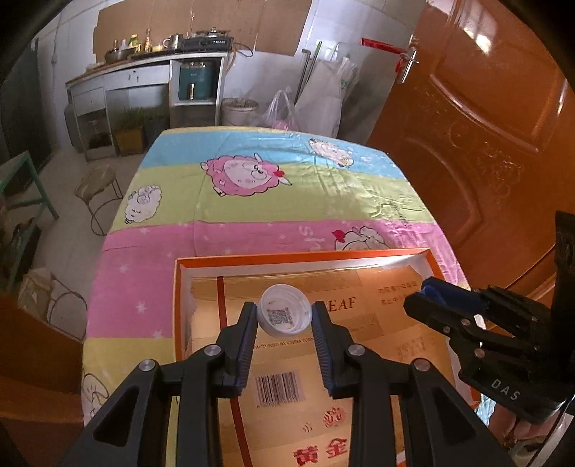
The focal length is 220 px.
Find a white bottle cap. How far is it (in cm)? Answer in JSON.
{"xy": [284, 315], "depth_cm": 11.6}
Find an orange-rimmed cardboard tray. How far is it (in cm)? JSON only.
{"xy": [305, 257], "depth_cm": 20.8}
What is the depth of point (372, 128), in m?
1.201
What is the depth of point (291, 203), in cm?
29.0
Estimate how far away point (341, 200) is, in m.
0.318
